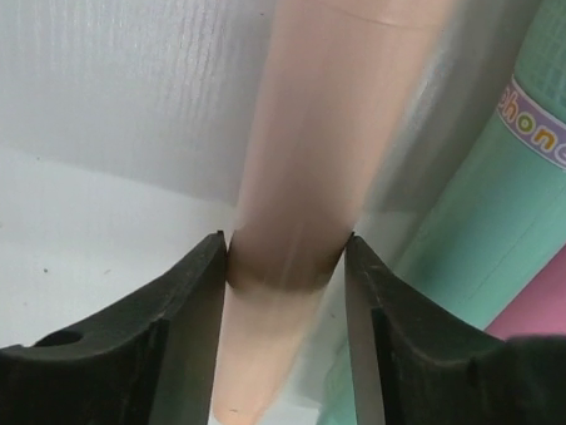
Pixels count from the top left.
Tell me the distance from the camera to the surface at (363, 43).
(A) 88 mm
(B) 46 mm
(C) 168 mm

(A)

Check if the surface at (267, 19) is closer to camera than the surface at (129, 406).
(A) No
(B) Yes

(A)

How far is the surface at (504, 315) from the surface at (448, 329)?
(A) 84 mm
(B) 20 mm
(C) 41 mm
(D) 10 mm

(A)

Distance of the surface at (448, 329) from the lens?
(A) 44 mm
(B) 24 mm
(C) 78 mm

(C)

